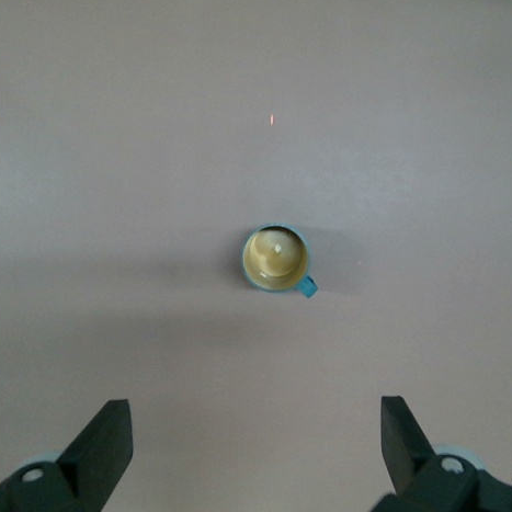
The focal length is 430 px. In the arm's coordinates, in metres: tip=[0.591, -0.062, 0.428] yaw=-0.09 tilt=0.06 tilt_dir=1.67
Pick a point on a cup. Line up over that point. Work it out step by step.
Cup: at (275, 259)
Where the gripper would land: (277, 274)
Offset right in the image ≈ -0.002 m
Offset up in the image ≈ 0.022 m
Image right, in the arm's axes = (cos(yaw), sin(yaw)) = (cos(-0.09), sin(-0.09)) = (0.996, -0.090)
Image up, in the arm's axes = (-sin(yaw), cos(yaw)) = (0.090, 0.996)
Move = offset right * image right + offset up * image up = -0.002 * (0.996, -0.090) + 0.022 * (0.090, 0.996) = (0.000, 0.022) m
Target = tip + move = (0.591, -0.062) + (0.000, 0.022) = (0.591, -0.040) m
Length of the move = sqrt(0.000^2 + 0.022^2) = 0.022 m
Lined up before moving (within 0.02 m)? 0.022 >= 0.02, so no
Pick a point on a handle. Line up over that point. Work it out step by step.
Handle: at (307, 286)
Where the gripper would land: (277, 274)
Offset right in the image ≈ 0.041 m
Offset up in the image ≈ -0.014 m
Image right, in the arm's axes = (cos(yaw), sin(yaw)) = (cos(-0.09), sin(-0.09)) = (0.996, -0.090)
Image up, in the arm's axes = (-sin(yaw), cos(yaw)) = (0.090, 0.996)
Move = offset right * image right + offset up * image up = 0.041 * (0.996, -0.090) + (-0.014) * (0.090, 0.996) = (0.040, -0.018) m
Target = tip + move = (0.591, -0.062) + (0.040, -0.018) = (0.631, -0.080) m
Length of the move = sqrt(0.040^2 + (-0.018)^2) = 0.044 m
Lined up before moving (within 0.02 m)? 0.044 >= 0.02, so no
